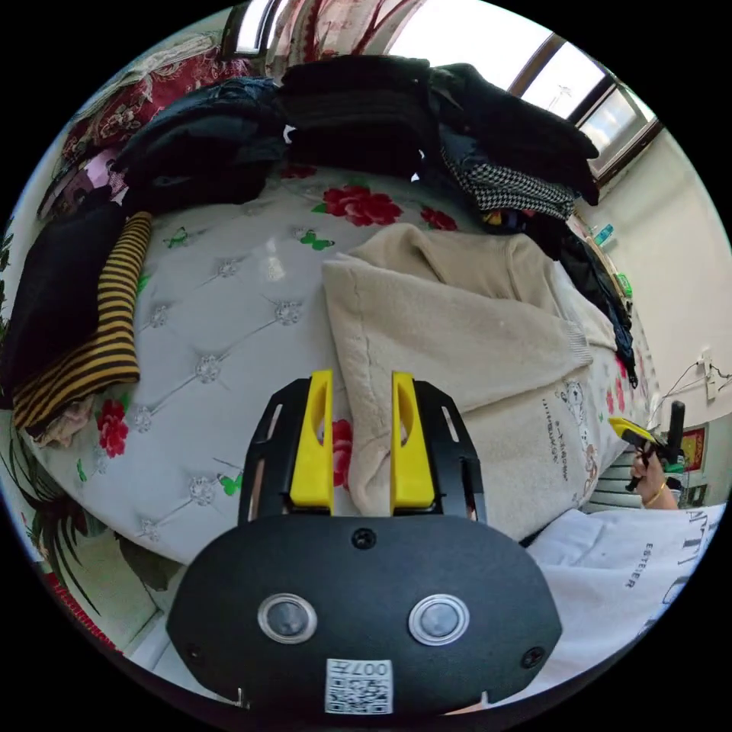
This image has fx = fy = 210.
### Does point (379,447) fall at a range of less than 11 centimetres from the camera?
no

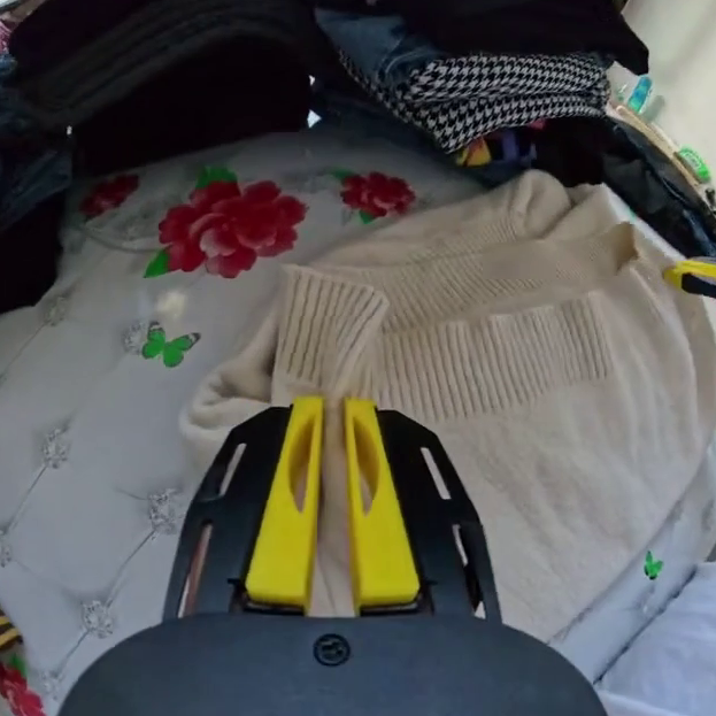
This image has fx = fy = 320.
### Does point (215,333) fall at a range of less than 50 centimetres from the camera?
yes

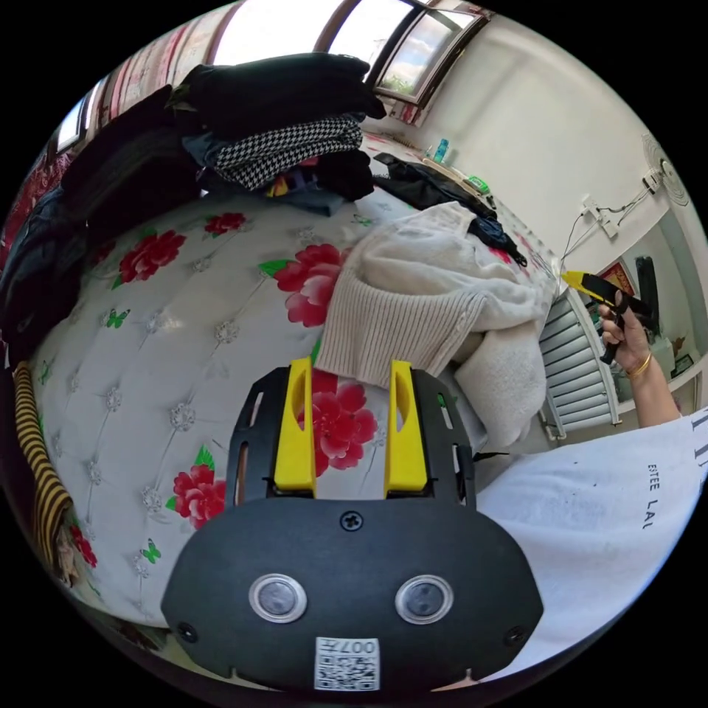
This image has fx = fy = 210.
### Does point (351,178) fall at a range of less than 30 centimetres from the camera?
no

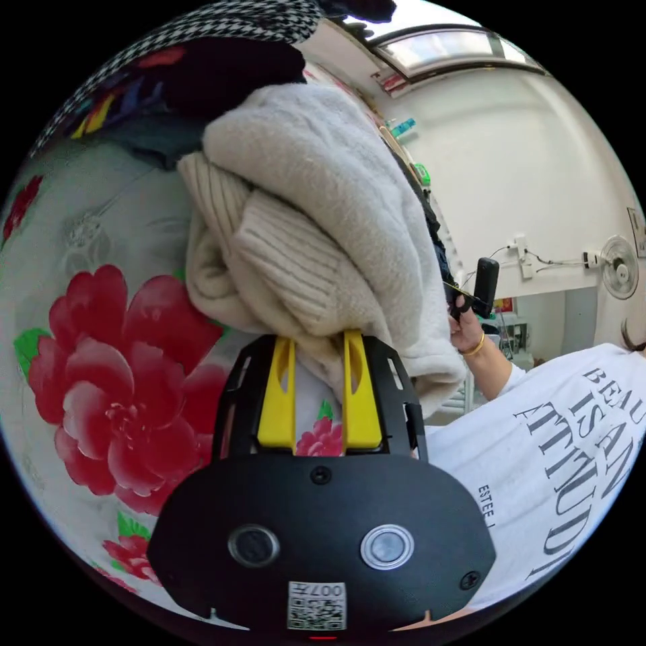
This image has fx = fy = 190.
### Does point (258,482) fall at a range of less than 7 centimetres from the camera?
yes

